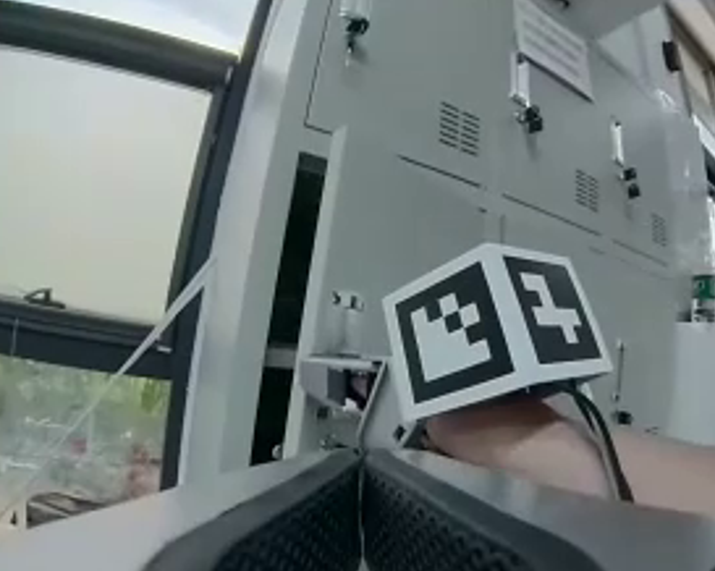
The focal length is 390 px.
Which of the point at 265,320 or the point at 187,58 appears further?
the point at 187,58

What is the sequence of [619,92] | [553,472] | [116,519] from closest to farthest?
1. [116,519]
2. [553,472]
3. [619,92]

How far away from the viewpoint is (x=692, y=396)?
717mm

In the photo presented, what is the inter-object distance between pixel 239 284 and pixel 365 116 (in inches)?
9.33

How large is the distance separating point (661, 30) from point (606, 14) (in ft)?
3.891

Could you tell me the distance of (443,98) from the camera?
48.4cm

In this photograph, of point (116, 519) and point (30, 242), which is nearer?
point (116, 519)

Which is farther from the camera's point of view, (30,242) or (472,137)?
(30,242)

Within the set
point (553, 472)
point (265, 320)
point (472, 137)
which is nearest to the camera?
point (553, 472)

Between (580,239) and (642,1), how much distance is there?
1.542 metres

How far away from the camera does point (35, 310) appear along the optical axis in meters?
0.837

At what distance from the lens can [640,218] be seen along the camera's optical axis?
69.3cm

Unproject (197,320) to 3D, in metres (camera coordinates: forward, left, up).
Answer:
(0.936, 0.394, -0.090)

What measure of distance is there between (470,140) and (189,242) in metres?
0.764

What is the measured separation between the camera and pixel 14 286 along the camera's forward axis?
0.911 meters

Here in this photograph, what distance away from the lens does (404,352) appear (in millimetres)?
187

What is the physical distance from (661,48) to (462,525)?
304.1 centimetres

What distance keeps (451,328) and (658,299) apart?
2.597ft

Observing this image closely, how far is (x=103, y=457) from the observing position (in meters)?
1.030

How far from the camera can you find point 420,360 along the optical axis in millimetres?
180

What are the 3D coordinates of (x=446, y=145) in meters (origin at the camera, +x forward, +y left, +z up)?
(0.481, -0.115, 0.179)

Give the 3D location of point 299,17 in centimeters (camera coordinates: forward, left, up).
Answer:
(40.8, 6.8, 31.9)

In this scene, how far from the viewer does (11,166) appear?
34.75 inches
